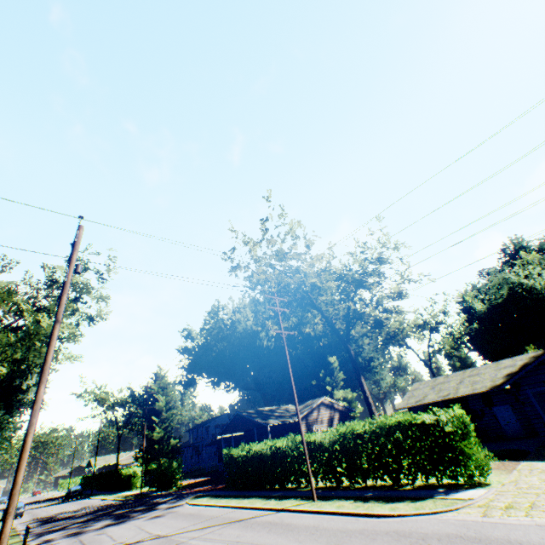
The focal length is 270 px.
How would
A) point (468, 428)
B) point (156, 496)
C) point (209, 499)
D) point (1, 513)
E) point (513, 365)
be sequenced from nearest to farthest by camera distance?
point (468, 428) < point (209, 499) < point (513, 365) < point (156, 496) < point (1, 513)

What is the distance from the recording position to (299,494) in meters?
15.9

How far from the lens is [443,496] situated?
10.6 m

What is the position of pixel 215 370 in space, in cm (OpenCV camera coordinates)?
(-1245, 2112, 5903)

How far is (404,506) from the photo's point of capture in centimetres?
1042

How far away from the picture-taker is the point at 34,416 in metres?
7.90

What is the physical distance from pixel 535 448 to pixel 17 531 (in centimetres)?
3864

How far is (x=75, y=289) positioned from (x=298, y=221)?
67.1 feet

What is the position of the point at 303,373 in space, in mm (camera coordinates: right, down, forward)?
(6687, 21710, 58625)

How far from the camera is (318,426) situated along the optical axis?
115 feet

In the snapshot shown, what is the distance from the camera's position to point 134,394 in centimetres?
6450

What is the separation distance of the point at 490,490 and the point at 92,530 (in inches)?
896

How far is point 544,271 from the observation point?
40125mm

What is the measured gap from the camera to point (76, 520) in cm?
2281

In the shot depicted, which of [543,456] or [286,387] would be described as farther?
[286,387]

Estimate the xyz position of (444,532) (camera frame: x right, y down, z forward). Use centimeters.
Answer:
(495, 751, 786)

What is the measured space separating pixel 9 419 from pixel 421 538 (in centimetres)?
6018

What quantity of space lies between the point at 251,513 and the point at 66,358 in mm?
19712

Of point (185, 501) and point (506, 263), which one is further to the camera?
point (506, 263)

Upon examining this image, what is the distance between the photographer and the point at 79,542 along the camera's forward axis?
15367 millimetres

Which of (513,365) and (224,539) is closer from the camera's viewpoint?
(224,539)

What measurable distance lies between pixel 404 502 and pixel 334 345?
53.4 meters

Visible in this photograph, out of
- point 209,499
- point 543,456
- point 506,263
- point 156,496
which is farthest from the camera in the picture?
point 506,263
